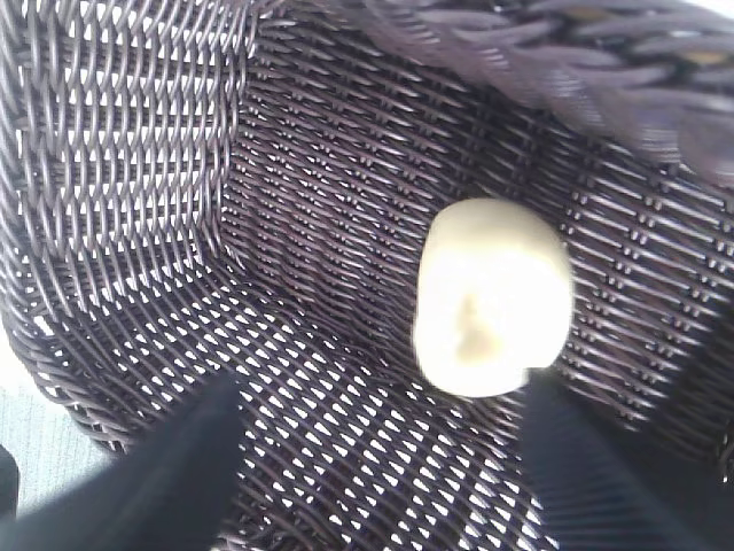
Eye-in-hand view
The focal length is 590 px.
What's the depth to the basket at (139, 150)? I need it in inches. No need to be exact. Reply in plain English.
The basket at (139, 150) appears at a camera distance of 9 inches.

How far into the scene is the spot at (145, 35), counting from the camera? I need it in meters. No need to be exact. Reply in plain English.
From where the picture was taken, the spot at (145, 35) is about 0.21 meters away.

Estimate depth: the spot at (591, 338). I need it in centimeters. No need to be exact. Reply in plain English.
The distance from the camera to the spot at (591, 338) is 21 centimeters.

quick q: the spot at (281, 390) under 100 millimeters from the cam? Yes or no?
No.

